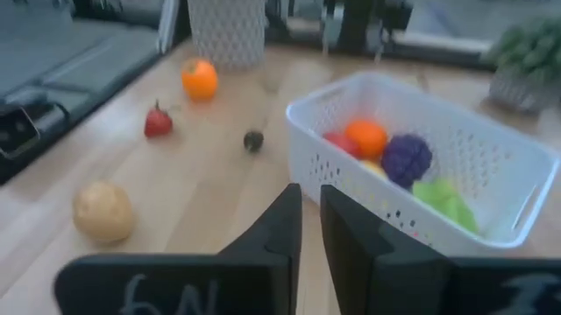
<question>After exchanging the positions of the red strawberry at (159, 126) and the tan potato-shaped toy, would the camera see the tan potato-shaped toy as the nearer of the two?
A) no
B) yes</question>
<answer>A</answer>
<question>Compared with the tan potato-shaped toy, does the red strawberry at (159, 126) have more room between it and the photo's bottom edge?
A) no
B) yes</question>
<answer>B</answer>
